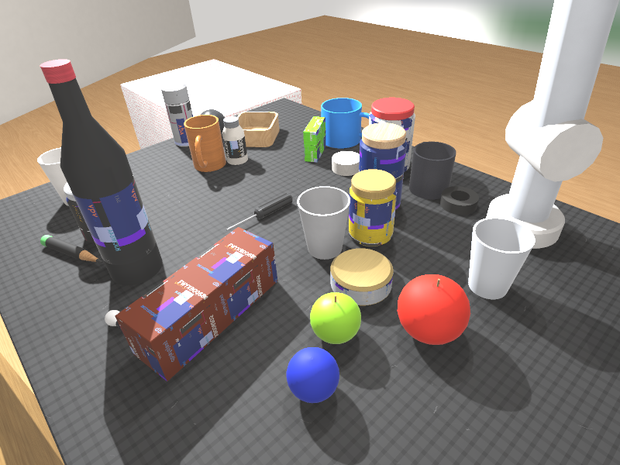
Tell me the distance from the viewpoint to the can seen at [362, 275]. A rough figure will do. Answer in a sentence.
The range from the camera to the can seen at [362, 275] is 56cm.

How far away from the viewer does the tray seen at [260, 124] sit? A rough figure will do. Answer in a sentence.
From where the picture was taken, the tray seen at [260, 124] is about 102cm away.

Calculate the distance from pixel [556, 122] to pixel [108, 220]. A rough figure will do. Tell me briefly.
A string stretched from pixel [556, 122] to pixel [108, 220] would measure 59cm.

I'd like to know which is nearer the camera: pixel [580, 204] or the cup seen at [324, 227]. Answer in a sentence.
Between pixel [580, 204] and the cup seen at [324, 227], the one more in the foreground is the cup seen at [324, 227].

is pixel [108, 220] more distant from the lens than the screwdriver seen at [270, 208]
No.

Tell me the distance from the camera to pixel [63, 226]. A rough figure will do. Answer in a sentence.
From where the picture was taken, pixel [63, 226] is about 74cm away.

